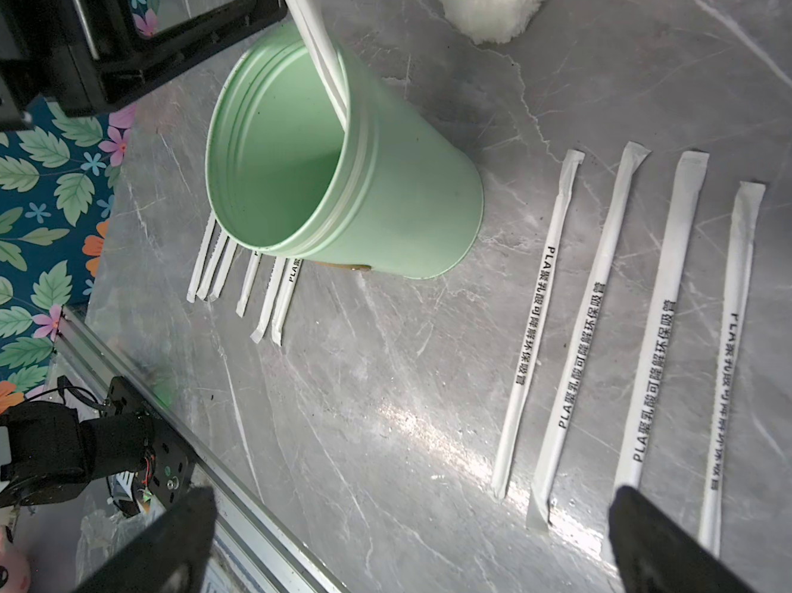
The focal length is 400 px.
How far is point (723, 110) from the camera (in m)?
0.230
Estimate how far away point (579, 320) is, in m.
0.257
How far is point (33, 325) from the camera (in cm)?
65.4
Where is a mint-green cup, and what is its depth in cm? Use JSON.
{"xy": [371, 195], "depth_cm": 19.0}
